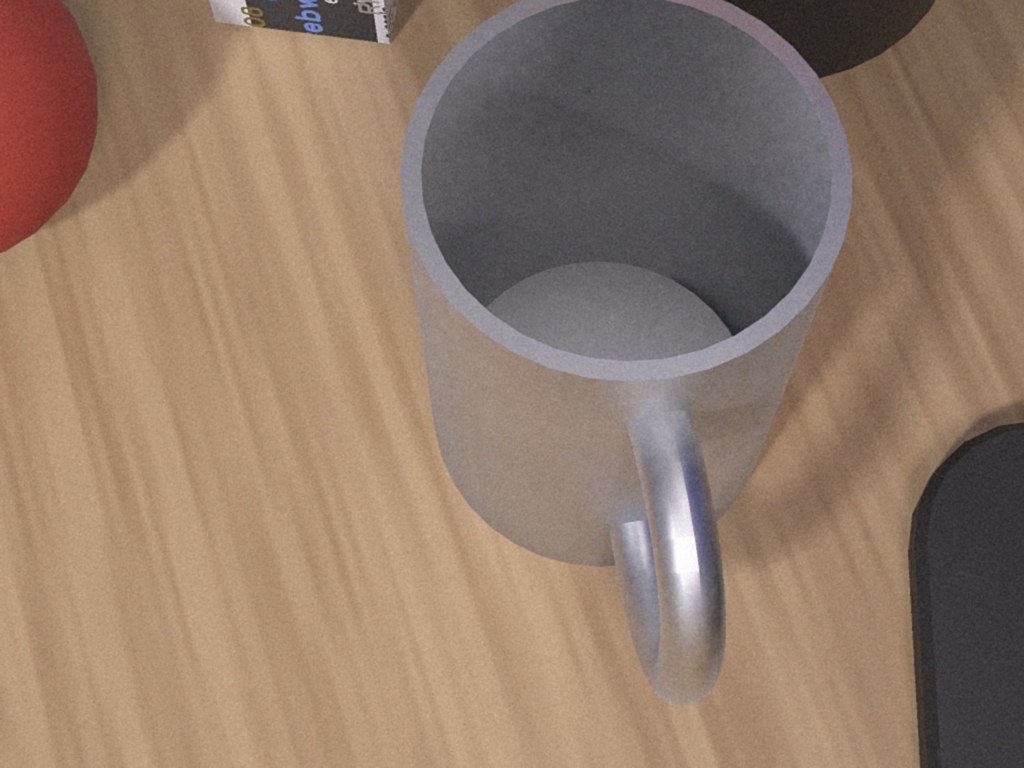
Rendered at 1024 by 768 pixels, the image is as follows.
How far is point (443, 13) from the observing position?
0.376 m

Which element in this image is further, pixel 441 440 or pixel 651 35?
pixel 441 440

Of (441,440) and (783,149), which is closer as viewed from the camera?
(783,149)

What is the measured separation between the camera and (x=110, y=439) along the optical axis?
341 millimetres

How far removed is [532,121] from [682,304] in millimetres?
70

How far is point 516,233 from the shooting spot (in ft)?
1.071

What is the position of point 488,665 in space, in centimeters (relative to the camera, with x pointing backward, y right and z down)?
(-32.4, -0.4, 5.3)

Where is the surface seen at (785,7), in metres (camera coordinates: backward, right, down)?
(-0.342, 0.054, -0.075)

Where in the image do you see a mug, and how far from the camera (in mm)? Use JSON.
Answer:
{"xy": [621, 251], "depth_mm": 344}

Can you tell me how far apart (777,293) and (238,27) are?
0.468 feet

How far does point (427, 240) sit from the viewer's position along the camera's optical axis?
247 millimetres

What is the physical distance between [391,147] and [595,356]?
65mm

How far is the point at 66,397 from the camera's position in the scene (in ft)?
1.129

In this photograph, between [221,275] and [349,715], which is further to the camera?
[221,275]

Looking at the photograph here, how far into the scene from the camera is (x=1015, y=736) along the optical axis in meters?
0.309

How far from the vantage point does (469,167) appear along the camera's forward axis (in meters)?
0.287

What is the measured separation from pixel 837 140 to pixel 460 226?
0.246 ft

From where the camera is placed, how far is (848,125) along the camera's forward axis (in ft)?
1.198
